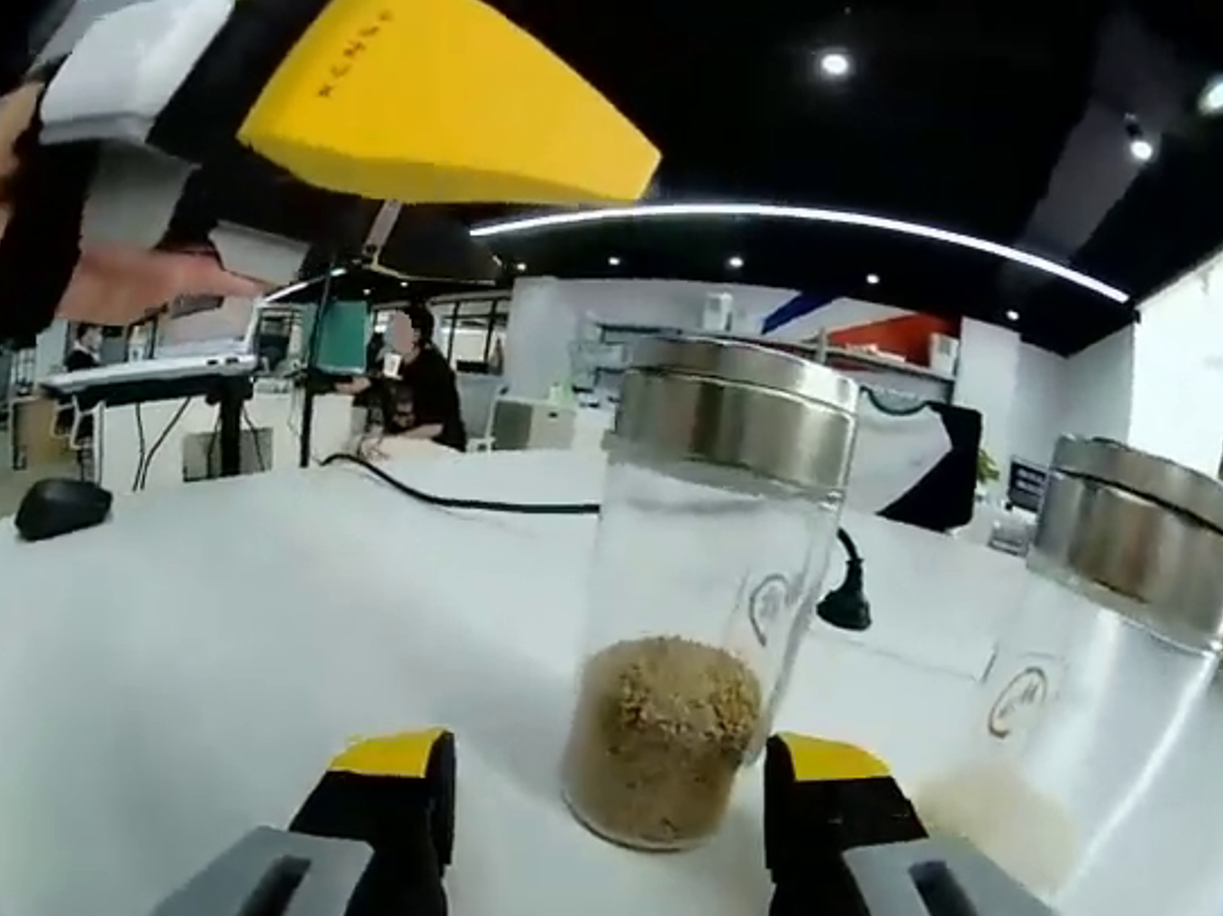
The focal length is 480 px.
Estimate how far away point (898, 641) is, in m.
0.257
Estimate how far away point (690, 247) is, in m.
4.709
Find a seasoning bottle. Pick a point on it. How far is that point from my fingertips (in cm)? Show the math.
Where the fingertips would meet: pixel (646, 719), depth ≈ 12.8 cm
Seasoning bottle: pixel (733, 435), depth ≈ 8.1 cm
Ahead = object depth - fingertip depth = 8.1 - 12.8 = -4.7 cm
Right of the fingertips ≈ 1.1 cm
Down from the fingertips ≈ -7.1 cm
Distance = √(ahead² + right² + down²) = √((-4.7)² + 1.1² + (-7.1)²) = 8.6 cm
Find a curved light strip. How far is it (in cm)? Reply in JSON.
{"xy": [738, 209], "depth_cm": 297.0}
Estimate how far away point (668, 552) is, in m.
0.091
